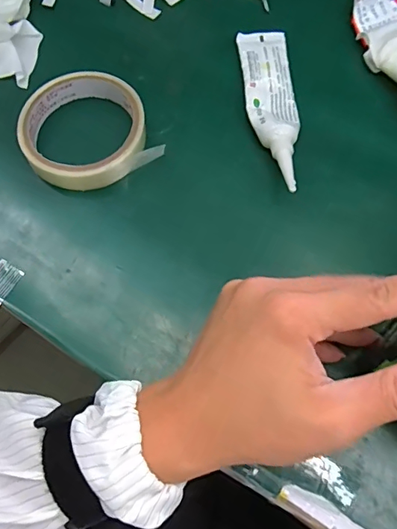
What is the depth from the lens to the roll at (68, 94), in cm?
34.3
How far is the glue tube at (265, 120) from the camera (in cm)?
34.3
